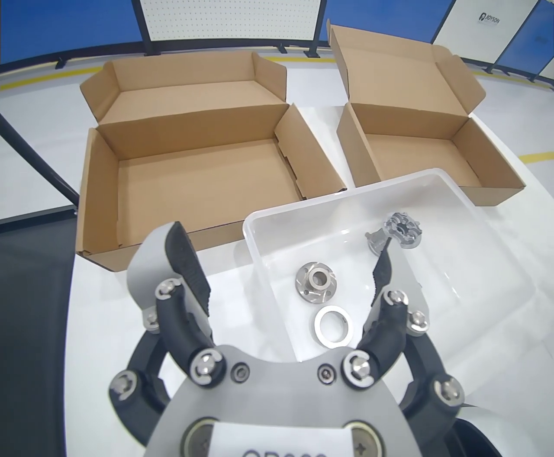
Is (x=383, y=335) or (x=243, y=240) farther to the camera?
(x=243, y=240)

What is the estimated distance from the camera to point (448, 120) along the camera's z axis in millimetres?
438

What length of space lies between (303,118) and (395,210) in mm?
220

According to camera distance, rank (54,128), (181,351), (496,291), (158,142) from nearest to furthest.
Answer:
(181,351)
(496,291)
(158,142)
(54,128)

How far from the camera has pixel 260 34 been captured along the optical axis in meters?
1.530

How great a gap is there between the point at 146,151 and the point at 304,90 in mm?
1405

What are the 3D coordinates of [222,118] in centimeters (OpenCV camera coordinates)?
(-8.9, -19.7, 36.0)

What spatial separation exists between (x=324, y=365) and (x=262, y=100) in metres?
0.430

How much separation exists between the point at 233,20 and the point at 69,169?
58.98 inches

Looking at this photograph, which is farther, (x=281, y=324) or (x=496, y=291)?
(x=496, y=291)

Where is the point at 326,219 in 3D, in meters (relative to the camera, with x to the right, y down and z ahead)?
(0.075, -0.015, 0.290)

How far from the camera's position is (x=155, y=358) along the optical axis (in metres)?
0.080

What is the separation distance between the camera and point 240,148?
40.1 cm

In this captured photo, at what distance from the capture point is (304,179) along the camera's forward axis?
343 mm

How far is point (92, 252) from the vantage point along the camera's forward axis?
22.4 centimetres

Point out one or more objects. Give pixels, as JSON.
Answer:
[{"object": "clear tray", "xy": [433, 174]}]

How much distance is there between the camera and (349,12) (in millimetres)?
1495

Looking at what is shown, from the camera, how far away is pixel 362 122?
429 millimetres
